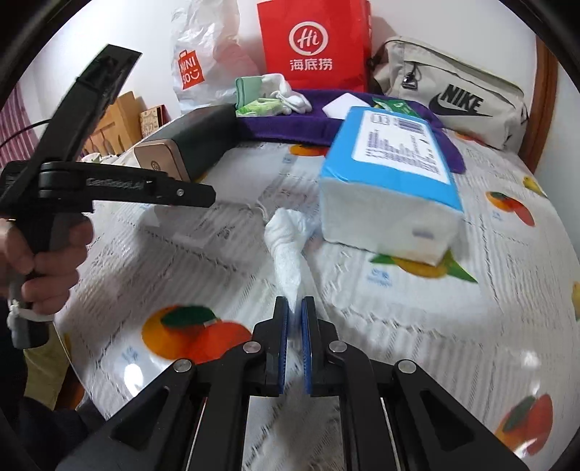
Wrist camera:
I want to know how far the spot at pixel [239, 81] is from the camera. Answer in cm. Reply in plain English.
The range from the camera to the spot at pixel [239, 81] is 31 cm.
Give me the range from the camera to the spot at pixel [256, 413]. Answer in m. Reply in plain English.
In camera coordinates, the spot at pixel [256, 413] has a depth of 0.09 m.
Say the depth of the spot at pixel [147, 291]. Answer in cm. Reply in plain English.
The spot at pixel [147, 291] is at a depth of 14 cm.
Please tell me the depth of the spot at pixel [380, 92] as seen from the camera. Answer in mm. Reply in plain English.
The depth of the spot at pixel [380, 92] is 394 mm.
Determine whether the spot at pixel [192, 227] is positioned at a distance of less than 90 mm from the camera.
No
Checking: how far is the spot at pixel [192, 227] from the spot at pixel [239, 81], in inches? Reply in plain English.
Taking depth into account, the spot at pixel [192, 227] and the spot at pixel [239, 81] are 12 in apart.
